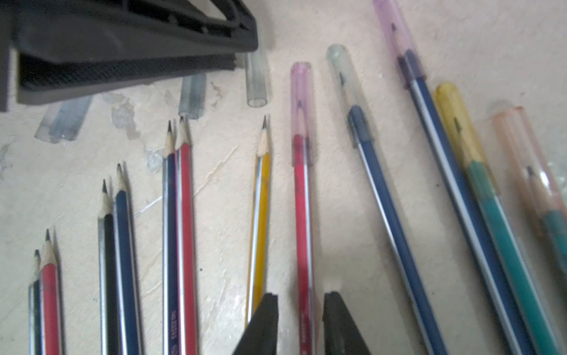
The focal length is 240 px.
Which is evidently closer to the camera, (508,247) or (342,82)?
(508,247)

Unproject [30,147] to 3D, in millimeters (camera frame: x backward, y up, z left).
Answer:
(-166, 18, 159)

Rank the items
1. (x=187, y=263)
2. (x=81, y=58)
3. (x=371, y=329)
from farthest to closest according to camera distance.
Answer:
(x=187, y=263)
(x=371, y=329)
(x=81, y=58)

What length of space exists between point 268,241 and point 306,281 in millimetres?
24

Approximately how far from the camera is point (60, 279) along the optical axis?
14.7 cm

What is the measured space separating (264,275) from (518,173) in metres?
0.114

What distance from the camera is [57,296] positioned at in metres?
0.143

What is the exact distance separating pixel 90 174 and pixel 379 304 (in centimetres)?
16.9

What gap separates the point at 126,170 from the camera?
145 millimetres

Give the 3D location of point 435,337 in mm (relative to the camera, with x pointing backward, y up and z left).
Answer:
(-92, -57, -59)

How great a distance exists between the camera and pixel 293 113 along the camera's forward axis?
12.2 cm

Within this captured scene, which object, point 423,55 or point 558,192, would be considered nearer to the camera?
point 558,192

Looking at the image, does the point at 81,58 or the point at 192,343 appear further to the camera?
the point at 192,343

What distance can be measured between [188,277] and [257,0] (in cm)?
14.1

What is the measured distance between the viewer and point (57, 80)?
8.4 cm

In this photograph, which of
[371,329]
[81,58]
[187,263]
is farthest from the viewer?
[187,263]

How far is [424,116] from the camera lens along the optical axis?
3.95 inches

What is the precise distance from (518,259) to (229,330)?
0.123 meters

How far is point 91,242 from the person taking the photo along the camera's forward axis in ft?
0.475

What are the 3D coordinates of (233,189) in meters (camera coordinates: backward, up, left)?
(-0.126, -0.005, 0.024)

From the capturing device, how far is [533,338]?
82mm

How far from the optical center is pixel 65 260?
14.8 cm

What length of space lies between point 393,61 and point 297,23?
0.177 ft
